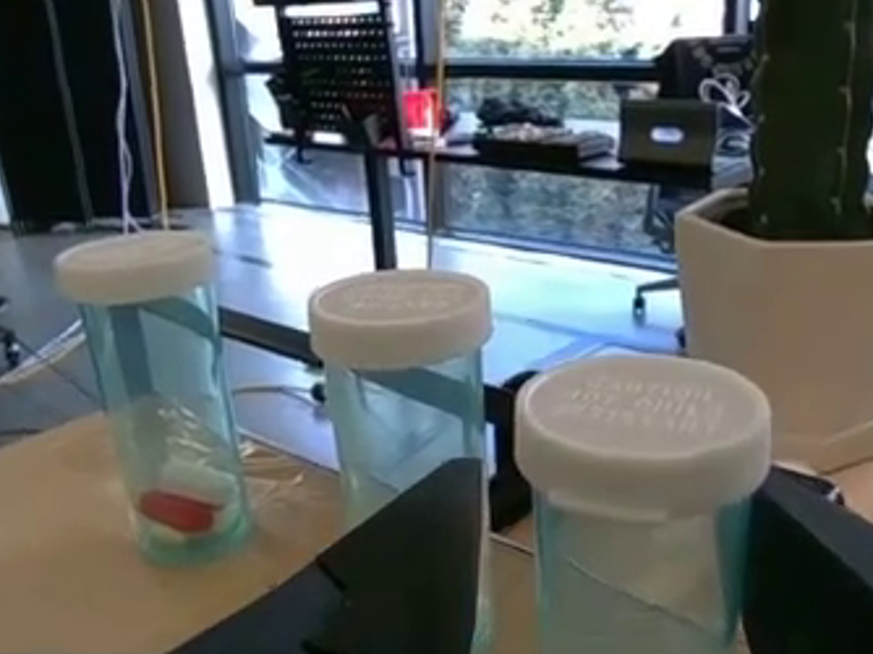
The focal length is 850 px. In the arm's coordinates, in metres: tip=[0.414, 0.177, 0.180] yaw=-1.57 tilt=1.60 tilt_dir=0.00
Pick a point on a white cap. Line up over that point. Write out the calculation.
White cap: at (641, 427)
Going straight down, the gripper lands at: (613, 503)
Offset right in the image ~ 0.001 m
Offset up in the image ~ -0.016 m (measured parallel to the ground, though from here the point appears above the landing spot)
Image right, in the arm's axes = (cos(yaw), sin(yaw)) = (cos(-1.57), sin(-1.57)) = (0.001, -1.000)
Image up, in the arm's axes = (-sin(yaw), cos(yaw)) = (1.000, 0.001)
Move = offset right * image right + offset up * image up = 0.001 * (0.001, -1.000) + (-0.016) * (1.000, 0.001) = (-0.016, -0.001) m
New position = tip + move = (0.414, 0.177) + (-0.016, -0.001) = (0.398, 0.176) m
Length of the move = sqrt((-0.016)**2 + (-0.001)**2) = 0.016 m
Lined up already (within 0.02 m)? 0.016 < 0.02, so yes
